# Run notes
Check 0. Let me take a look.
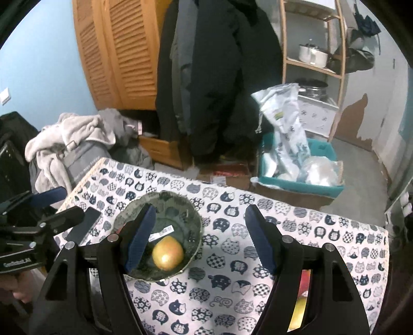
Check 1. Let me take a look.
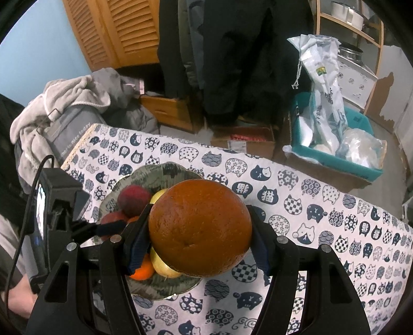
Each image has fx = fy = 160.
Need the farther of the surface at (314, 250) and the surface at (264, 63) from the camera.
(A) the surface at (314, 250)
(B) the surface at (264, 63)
(B) the surface at (264, 63)

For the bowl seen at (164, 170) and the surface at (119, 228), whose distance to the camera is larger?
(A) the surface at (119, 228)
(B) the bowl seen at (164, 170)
(B) the bowl seen at (164, 170)

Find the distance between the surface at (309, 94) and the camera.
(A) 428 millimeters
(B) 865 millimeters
(A) 428 millimeters

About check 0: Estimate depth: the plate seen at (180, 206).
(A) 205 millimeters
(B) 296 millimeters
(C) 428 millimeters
(C) 428 millimeters

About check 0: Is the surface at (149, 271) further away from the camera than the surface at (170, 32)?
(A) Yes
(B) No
(B) No

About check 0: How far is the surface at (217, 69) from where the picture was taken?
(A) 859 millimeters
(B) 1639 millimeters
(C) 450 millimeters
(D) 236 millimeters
(C) 450 millimeters

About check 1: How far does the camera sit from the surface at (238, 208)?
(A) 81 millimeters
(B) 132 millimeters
(A) 81 millimeters

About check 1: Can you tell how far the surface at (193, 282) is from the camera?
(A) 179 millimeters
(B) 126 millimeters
(A) 179 millimeters

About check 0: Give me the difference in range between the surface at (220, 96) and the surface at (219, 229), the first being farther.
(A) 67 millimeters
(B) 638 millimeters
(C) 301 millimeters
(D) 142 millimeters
(D) 142 millimeters

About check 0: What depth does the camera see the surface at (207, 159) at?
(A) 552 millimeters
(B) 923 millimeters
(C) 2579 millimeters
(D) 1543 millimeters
(B) 923 millimeters

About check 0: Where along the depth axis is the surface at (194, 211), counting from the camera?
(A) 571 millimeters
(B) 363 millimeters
(B) 363 millimeters

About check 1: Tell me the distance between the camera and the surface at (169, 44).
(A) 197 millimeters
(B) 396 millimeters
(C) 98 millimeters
(B) 396 millimeters

